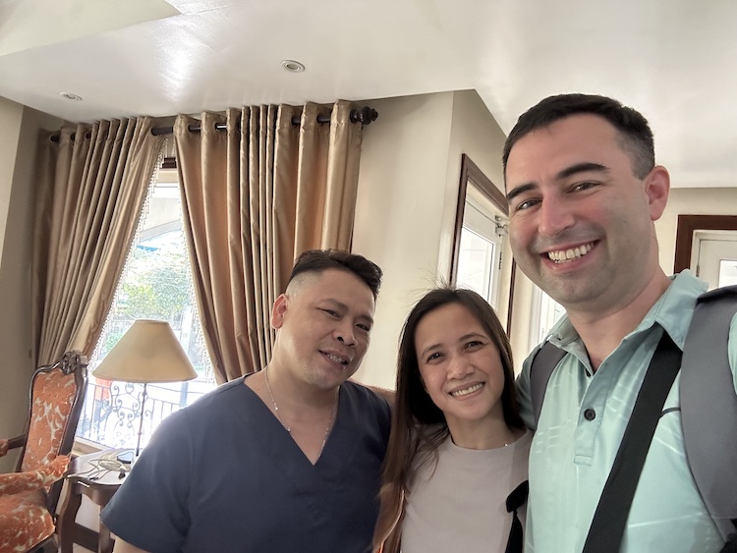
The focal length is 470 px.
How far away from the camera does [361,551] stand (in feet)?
3.86

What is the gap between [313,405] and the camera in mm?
1284

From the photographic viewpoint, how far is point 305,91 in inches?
85.7

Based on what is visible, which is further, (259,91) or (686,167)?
(686,167)

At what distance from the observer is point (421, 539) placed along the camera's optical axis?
3.52ft

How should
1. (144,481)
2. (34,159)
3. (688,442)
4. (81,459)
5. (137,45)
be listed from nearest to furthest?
(688,442) < (144,481) < (137,45) < (81,459) < (34,159)

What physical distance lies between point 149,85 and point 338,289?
5.63ft

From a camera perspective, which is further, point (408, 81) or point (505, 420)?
point (408, 81)

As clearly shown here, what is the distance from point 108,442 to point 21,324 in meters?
0.94

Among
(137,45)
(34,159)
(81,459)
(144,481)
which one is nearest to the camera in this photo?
(144,481)

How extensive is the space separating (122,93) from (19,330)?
1.69 metres

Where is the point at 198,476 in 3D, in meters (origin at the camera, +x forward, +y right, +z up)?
(1.11, -0.40, -0.47)

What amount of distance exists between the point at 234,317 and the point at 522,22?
1.77 m

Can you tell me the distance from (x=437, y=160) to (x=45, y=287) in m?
2.64

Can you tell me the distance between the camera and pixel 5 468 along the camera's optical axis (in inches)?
116

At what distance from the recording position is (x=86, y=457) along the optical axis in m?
2.47

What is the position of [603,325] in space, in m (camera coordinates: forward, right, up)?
(0.79, 0.40, -0.08)

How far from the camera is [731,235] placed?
3.04 metres

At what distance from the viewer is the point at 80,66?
2182 mm

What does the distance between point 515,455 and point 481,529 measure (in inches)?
7.1

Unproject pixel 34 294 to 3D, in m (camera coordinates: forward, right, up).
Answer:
(3.00, -2.13, -0.11)

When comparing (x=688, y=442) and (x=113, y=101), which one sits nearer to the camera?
(x=688, y=442)

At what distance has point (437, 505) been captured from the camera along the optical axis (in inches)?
43.0
